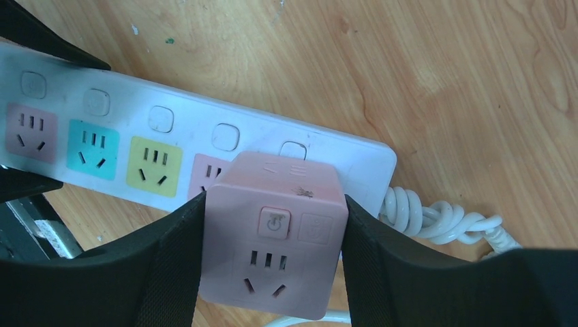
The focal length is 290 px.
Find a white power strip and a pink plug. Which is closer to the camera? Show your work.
White power strip: pixel (73, 108), depth ≈ 18.0 cm
Pink plug: pixel (275, 208), depth ≈ 12.0 cm
Depths: 12.0 < 18.0
Answer: pink plug
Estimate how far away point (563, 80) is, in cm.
18.7
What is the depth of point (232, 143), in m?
0.176
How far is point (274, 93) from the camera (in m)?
0.201
